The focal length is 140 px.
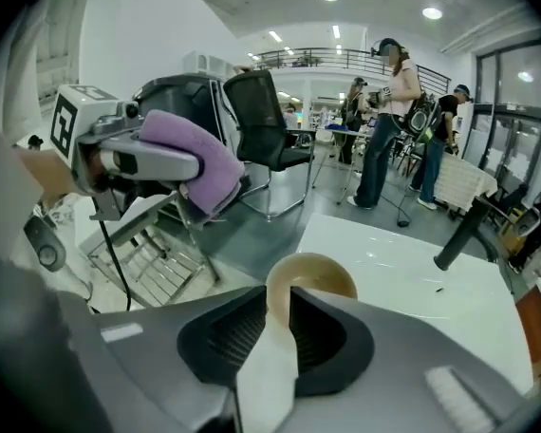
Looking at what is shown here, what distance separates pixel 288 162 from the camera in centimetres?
96.0

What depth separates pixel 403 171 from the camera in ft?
7.41

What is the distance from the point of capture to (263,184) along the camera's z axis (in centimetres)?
162.2

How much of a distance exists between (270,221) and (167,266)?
1026 millimetres

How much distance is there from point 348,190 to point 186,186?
179.2cm

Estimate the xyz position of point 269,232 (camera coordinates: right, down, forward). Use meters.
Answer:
(-0.012, 0.116, 1.064)

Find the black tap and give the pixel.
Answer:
(468, 231)

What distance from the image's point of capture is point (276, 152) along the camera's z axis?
88.6 cm

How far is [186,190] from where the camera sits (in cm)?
12.7

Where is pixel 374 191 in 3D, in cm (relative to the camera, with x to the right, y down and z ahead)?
(98.5, -24.3, 116.6)

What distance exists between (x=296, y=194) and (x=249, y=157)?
64.3 centimetres

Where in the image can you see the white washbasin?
(407,263)

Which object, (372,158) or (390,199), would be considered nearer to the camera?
(372,158)

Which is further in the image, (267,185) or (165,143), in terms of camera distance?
(267,185)

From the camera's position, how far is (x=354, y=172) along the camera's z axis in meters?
2.06

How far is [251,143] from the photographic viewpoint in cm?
102.5

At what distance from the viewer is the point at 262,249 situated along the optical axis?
94.5cm

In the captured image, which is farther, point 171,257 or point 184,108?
point 171,257

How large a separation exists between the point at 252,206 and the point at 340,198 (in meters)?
0.91
